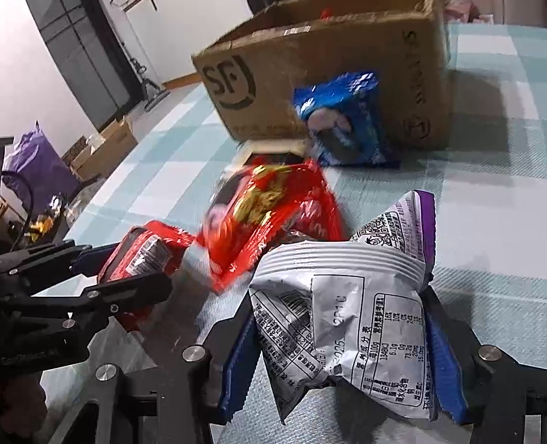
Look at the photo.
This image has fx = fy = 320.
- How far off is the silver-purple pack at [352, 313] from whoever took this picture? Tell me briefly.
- Estimated at 8.9 cm.
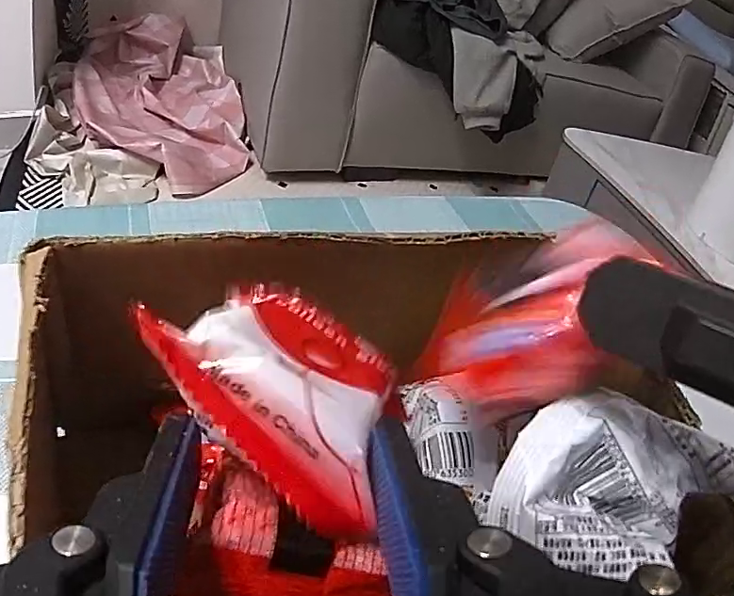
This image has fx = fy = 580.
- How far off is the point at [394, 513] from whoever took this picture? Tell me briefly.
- Estimated at 9.7 cm.
